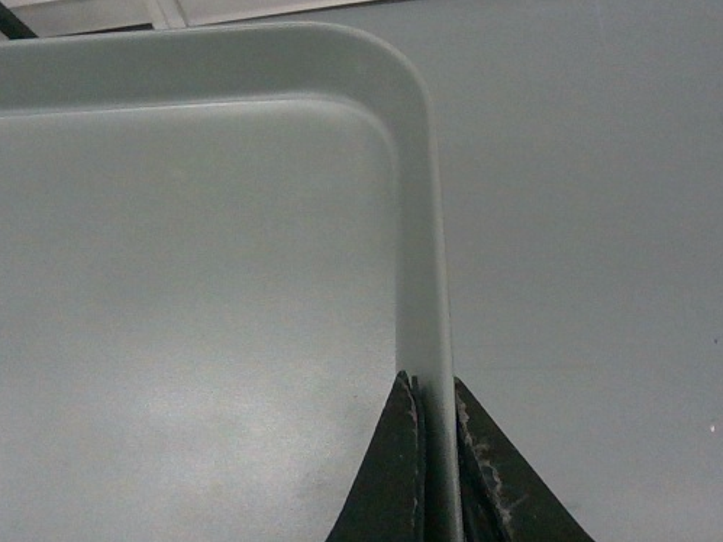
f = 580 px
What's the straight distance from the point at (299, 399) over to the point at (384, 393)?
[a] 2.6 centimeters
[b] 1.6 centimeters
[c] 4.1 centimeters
[b]
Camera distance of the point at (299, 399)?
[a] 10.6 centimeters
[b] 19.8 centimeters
[a]
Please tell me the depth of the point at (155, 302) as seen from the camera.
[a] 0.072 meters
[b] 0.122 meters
[b]
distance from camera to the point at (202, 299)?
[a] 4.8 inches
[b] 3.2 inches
[a]
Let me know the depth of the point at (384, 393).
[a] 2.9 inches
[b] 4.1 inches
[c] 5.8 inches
[b]
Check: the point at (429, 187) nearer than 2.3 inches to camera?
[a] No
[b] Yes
[a]
